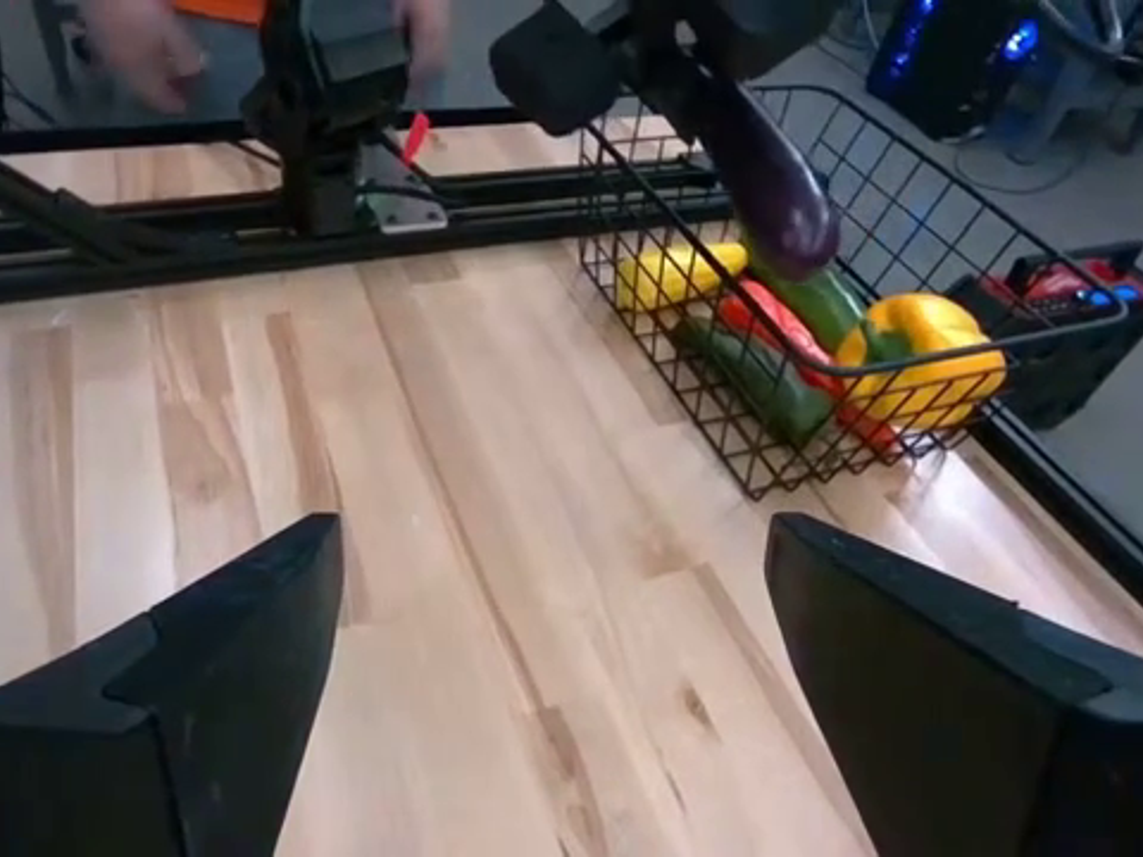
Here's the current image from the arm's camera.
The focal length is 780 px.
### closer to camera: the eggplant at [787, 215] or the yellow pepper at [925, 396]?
The eggplant.

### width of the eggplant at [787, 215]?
3.6 cm.

